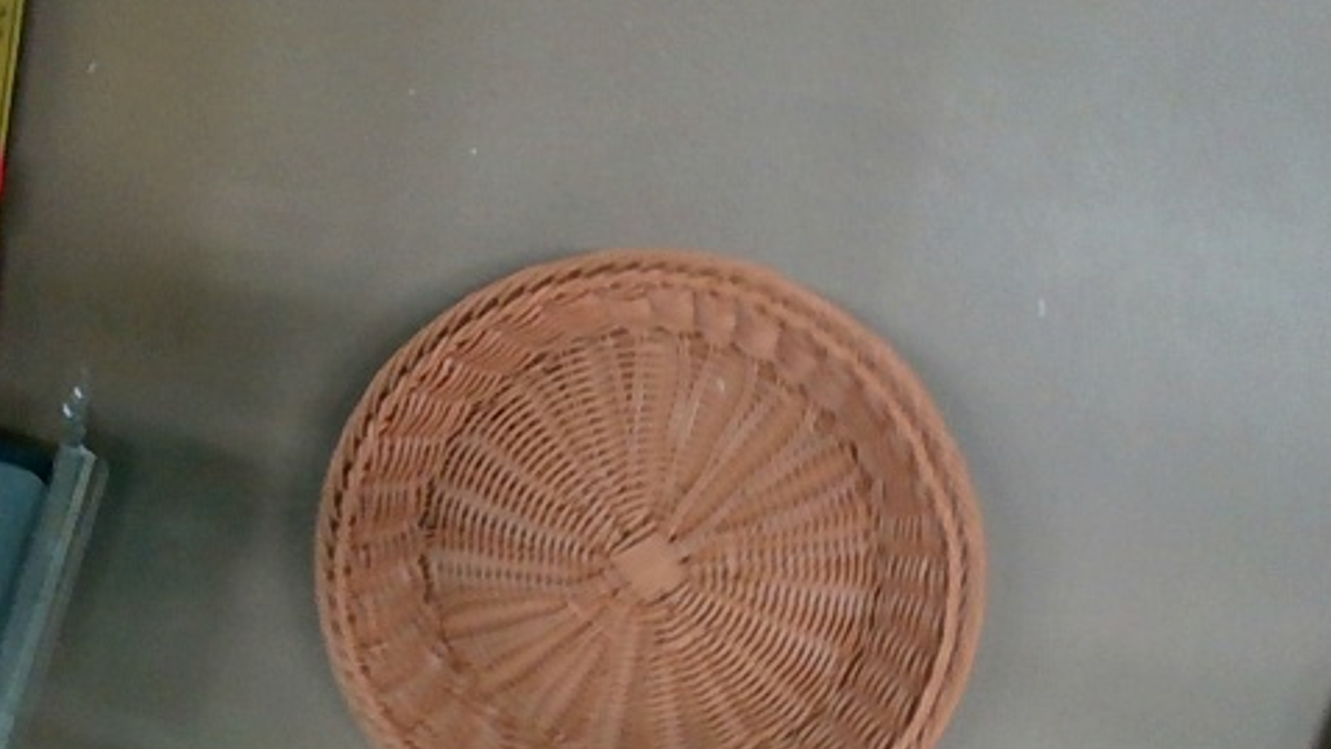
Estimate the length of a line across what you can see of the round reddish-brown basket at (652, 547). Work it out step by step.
Physical size ≈ 29.2 cm
Edges: (316, 568), (981, 568)
Size in pixels = 981 - 316 = 665 px
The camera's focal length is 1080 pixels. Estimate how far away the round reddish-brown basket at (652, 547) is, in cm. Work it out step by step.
Distance from the camera = focal length * physical size / size in pixels = 1080 * 29.2 / 665 = 47.4 cm
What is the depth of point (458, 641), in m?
0.53
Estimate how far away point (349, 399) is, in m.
0.52
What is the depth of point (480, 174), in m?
0.49
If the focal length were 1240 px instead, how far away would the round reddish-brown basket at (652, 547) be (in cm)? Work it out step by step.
Distance from the camera = focal length * physical size / size in pixels = 1240 * 29.2 / 665 = 54.4 cm
